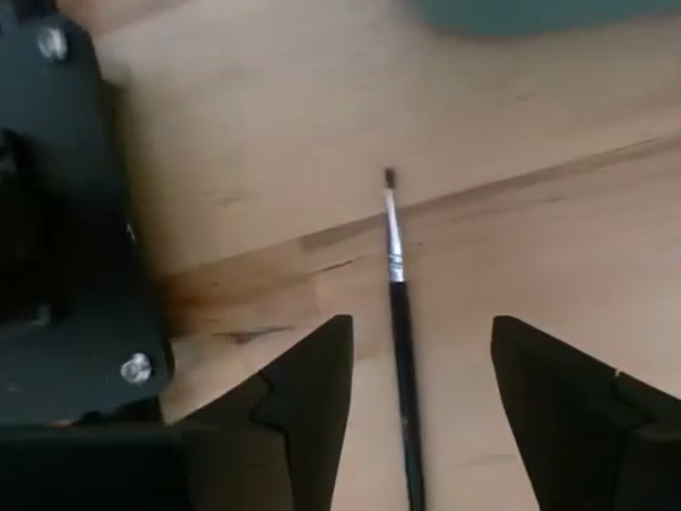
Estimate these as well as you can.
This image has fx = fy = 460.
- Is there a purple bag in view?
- Nope
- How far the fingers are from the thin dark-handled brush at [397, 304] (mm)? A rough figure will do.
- 45 millimetres
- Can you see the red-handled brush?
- Nope
